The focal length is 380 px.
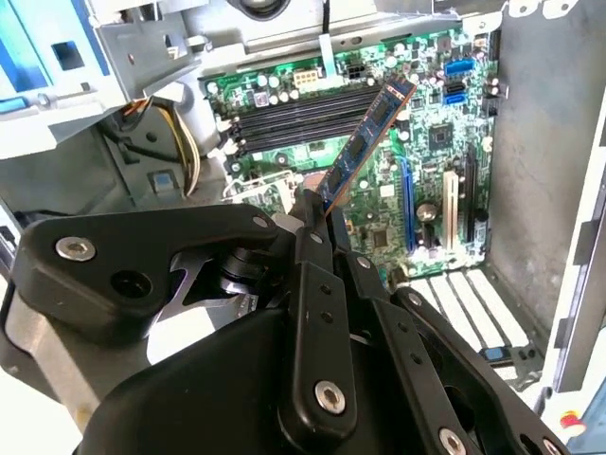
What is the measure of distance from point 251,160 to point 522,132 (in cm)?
23.0

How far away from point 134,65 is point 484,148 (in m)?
0.295

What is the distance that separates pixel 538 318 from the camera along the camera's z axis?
0.327 metres

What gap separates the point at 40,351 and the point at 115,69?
150 millimetres

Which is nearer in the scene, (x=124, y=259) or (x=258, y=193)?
(x=124, y=259)

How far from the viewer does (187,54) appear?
0.910ft

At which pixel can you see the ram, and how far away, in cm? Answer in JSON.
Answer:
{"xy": [365, 142], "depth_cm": 14.7}

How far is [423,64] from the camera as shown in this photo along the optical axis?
0.309 meters

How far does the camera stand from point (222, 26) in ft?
0.995

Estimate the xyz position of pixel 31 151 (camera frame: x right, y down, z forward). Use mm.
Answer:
(-141, -39, 194)

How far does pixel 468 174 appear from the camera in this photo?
35.5 centimetres

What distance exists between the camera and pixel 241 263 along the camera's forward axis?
0.357 feet

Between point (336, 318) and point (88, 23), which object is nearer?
point (336, 318)

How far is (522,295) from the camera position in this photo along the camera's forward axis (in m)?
0.350

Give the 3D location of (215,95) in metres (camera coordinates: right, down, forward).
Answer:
(-0.074, -0.112, 0.318)

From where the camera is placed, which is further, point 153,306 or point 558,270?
point 558,270

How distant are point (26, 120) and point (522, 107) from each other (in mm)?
330

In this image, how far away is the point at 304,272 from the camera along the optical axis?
0.319 feet
